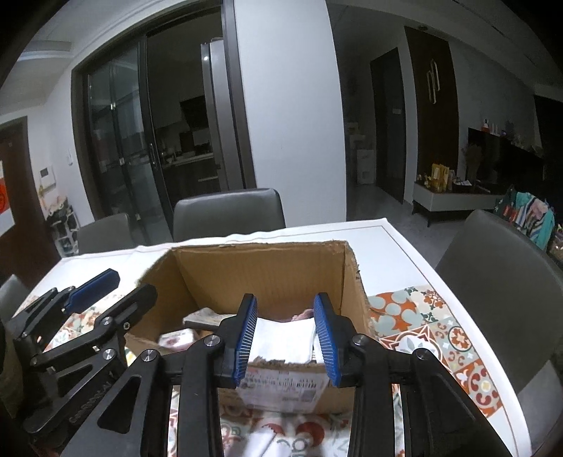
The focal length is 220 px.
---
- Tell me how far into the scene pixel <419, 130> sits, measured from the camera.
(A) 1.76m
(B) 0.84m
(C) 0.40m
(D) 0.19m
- A
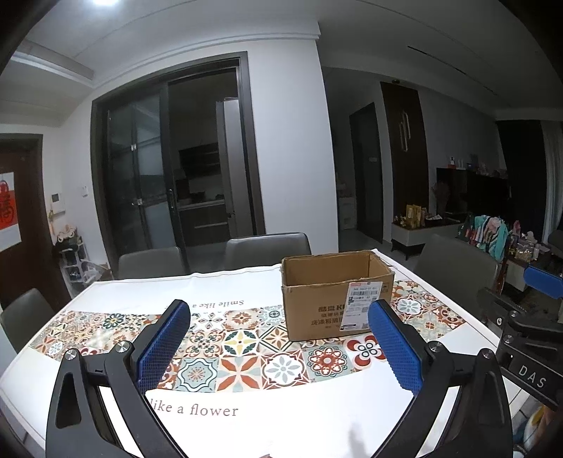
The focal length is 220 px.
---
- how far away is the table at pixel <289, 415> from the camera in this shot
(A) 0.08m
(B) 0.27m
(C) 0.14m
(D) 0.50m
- B
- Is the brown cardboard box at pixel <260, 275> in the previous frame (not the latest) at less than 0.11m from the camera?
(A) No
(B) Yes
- A
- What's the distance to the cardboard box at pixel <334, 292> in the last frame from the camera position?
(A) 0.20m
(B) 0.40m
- B
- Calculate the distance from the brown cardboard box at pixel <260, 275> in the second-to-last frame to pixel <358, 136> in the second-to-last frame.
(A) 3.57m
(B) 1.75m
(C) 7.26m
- A
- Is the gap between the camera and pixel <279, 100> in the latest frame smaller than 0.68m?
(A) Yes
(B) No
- B
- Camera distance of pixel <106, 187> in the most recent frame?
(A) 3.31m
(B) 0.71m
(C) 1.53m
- C
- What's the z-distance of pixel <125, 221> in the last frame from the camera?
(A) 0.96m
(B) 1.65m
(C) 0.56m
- B
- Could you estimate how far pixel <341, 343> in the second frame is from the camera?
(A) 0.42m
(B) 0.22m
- A
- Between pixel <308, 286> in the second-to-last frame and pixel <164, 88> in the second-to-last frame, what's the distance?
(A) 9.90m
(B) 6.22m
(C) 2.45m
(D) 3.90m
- D
